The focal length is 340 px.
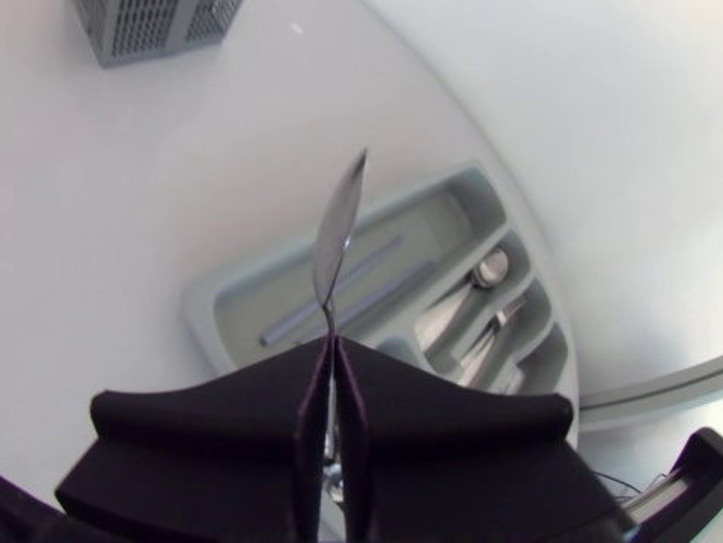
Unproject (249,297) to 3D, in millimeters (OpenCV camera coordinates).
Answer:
(-78, 19, 231)

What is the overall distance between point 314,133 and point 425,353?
0.24 m

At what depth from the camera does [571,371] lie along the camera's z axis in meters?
0.51

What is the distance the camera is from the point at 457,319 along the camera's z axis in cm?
34.8

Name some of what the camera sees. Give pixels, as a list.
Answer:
- tray [231, 302]
- spoon [339, 227]

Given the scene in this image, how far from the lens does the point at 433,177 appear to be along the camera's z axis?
0.32m

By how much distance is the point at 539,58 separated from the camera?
0.45m

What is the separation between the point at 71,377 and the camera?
14.2 centimetres

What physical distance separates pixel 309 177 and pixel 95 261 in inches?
7.67

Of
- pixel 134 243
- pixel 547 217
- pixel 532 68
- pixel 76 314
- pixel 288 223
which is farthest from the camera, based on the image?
pixel 547 217

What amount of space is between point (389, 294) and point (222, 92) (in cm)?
24.6

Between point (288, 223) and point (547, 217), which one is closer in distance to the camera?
point (288, 223)

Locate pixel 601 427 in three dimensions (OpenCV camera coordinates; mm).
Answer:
(447, 291, 468)

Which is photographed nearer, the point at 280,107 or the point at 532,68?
the point at 280,107

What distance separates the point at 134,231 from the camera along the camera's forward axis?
0.19 metres

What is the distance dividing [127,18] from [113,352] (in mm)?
257

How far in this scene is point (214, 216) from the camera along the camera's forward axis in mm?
233

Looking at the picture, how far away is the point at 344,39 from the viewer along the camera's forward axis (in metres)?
0.43
